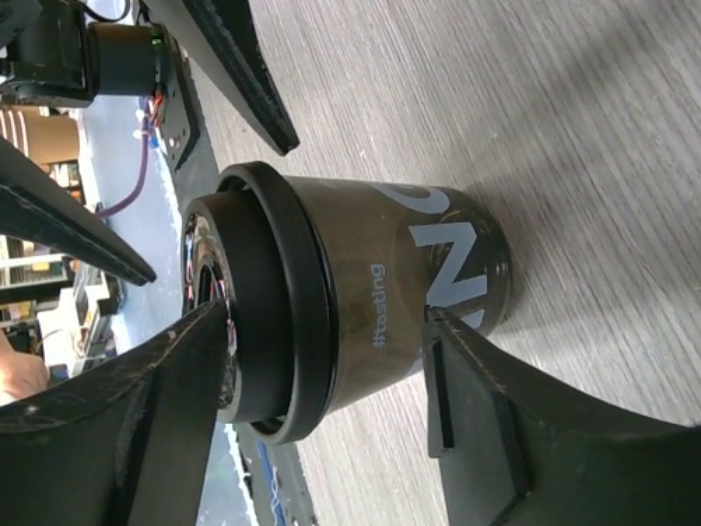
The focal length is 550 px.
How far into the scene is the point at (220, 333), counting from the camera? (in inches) Depth: 5.4in.
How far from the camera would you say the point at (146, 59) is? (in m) Roughly 0.477m from the viewpoint.
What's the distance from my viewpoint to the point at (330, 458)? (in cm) Around 34.5cm.
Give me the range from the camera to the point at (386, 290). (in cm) That's 15.8cm.
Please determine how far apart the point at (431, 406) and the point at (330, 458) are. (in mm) My estimate is 233mm.
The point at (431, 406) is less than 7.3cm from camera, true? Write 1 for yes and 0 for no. 0
